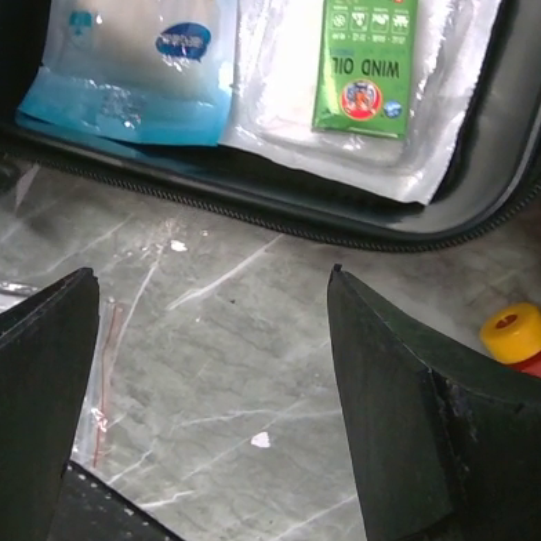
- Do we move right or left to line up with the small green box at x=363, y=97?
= right
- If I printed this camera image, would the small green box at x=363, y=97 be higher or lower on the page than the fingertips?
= higher
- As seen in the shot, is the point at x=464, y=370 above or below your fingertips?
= below
